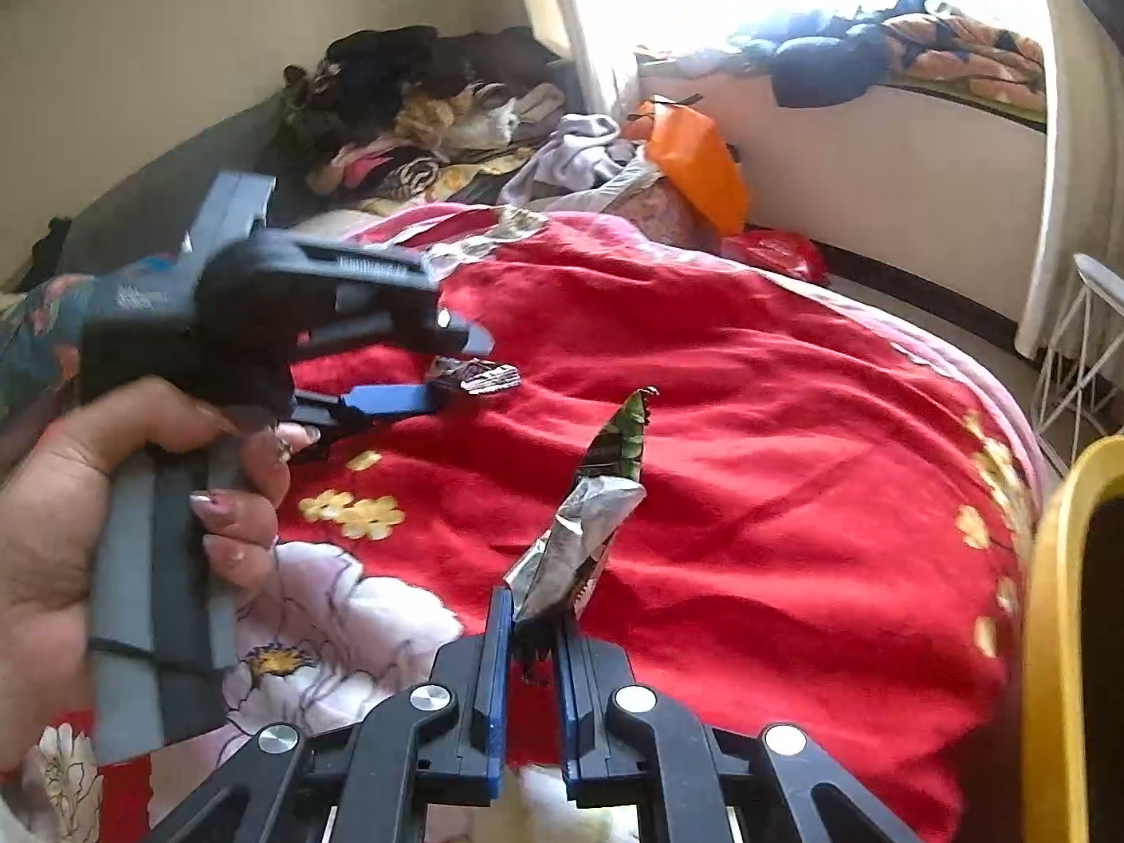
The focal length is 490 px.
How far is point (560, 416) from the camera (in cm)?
21.6
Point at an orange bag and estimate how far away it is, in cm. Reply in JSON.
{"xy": [682, 139], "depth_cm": 107.0}
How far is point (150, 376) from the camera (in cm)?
10.5
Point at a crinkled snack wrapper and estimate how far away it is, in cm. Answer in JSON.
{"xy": [554, 576], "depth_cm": 10.6}
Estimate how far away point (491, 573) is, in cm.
16.7
